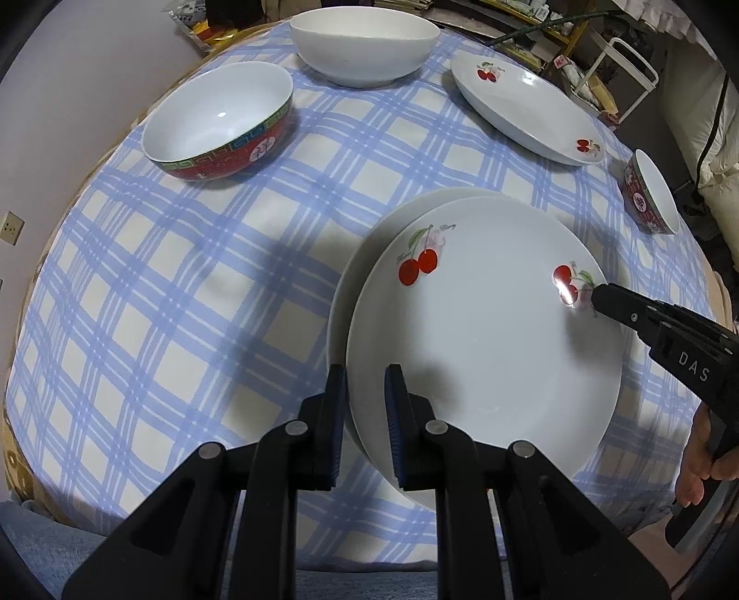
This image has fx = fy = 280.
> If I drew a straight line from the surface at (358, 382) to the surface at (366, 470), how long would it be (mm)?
66 millimetres.
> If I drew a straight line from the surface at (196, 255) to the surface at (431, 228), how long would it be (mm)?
143 millimetres.
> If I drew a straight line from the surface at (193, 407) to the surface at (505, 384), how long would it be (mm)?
184 millimetres.
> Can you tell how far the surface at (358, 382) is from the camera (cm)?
11.7 centimetres.
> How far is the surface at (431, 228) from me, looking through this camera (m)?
0.140 metres.
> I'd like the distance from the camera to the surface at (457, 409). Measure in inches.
5.6 inches.
